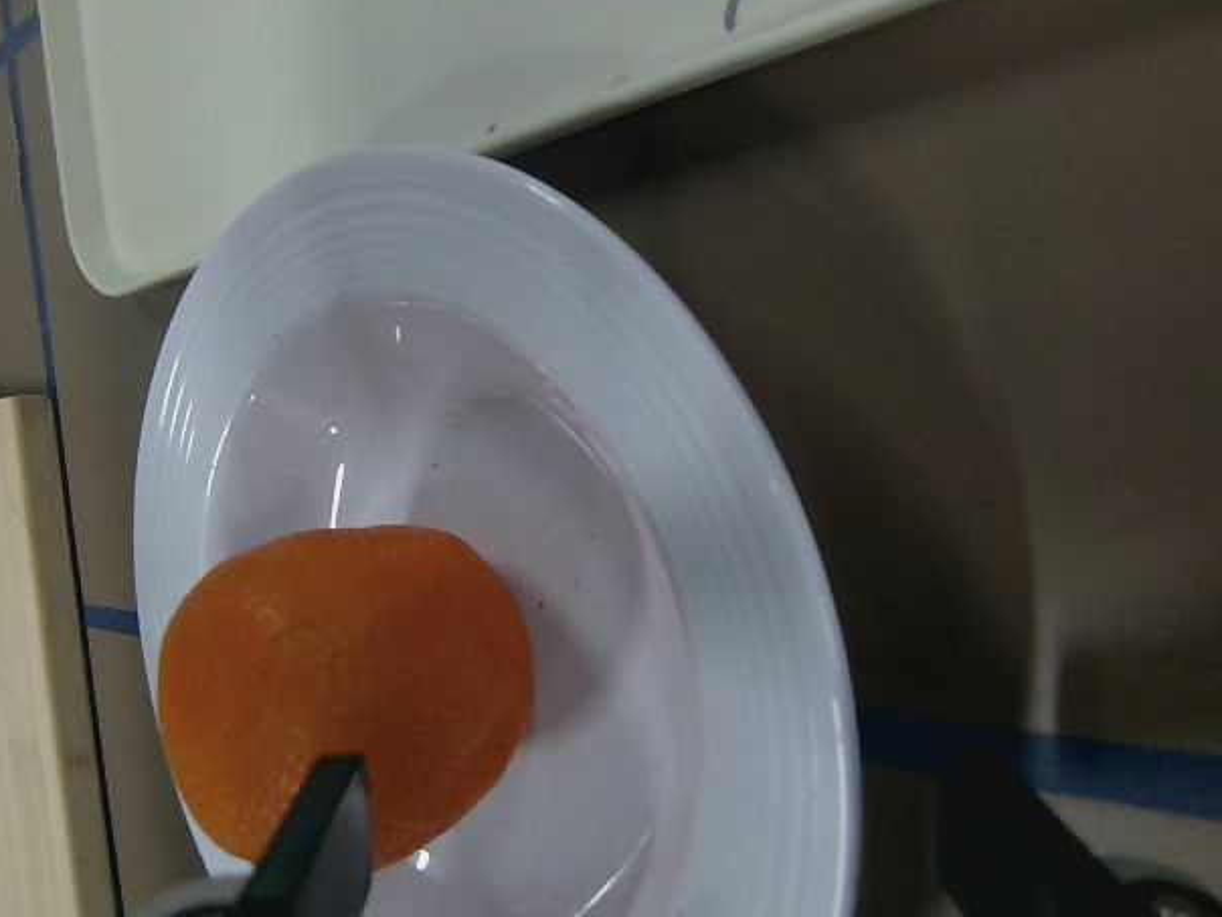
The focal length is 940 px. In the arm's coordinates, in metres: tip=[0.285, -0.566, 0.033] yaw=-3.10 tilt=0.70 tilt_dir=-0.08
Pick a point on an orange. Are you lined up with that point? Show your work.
Orange: pixel (344, 685)
Spot straight below the gripper: (694, 745)
Error right in the picture ≈ -0.047 m
Error up in the picture ≈ 0.013 m
Picture right, in the arm's axes = (cos(yaw), sin(yaw)) = (cos(-3.10), sin(-3.10)) = (-0.999, -0.042)
Picture up, in the arm's axes = (-sin(yaw), cos(yaw)) = (0.042, -0.999)
Move = error right × picture right + error up × picture up = -0.047 × (-0.999, -0.042) + 0.013 × (0.042, -0.999) = (0.047, -0.011) m
Goal = tip + move = (0.285, -0.566) + (0.047, -0.011) = (0.332, -0.577) m
Length of the move = √(0.047² + (-0.011)²) = 0.048 m
Lined up (within 0.02 m)? 0.048 ≥ 0.02, so no
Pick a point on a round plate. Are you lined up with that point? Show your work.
Round plate: pixel (737, 555)
Spot straight below the gripper: (694, 745)
Error right in the picture ≈ 0.018 m
Error up in the picture ≈ 0.038 m
Picture right, in the arm's axes = (cos(yaw), sin(yaw)) = (cos(-3.10), sin(-3.10)) = (-0.999, -0.042)
Picture up, in the arm's axes = (-sin(yaw), cos(yaw)) = (0.042, -0.999)
Move = error right × picture right + error up × picture up = 0.018 × (-0.999, -0.042) + 0.038 × (0.042, -0.999) = (-0.016, -0.039) m
Goal = tip + move = (0.285, -0.566) + (-0.016, -0.039) = (0.269, -0.605) m
Length of the move = √((-0.016)² + (-0.039)²) = 0.042 m
Lined up (within 0.02 m)? 0.042 ≥ 0.02, so no
